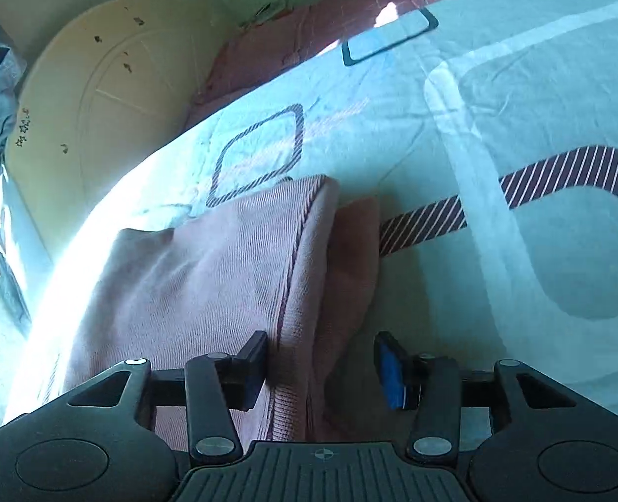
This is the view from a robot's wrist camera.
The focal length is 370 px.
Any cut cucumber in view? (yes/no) No
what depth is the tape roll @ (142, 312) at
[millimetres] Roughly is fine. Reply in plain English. This image doesn't seem to have a tape roll in it.
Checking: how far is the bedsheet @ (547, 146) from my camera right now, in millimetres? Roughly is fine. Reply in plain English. Roughly 172 mm.
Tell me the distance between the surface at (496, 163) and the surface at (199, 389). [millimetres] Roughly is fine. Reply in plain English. That's roughly 189 mm.
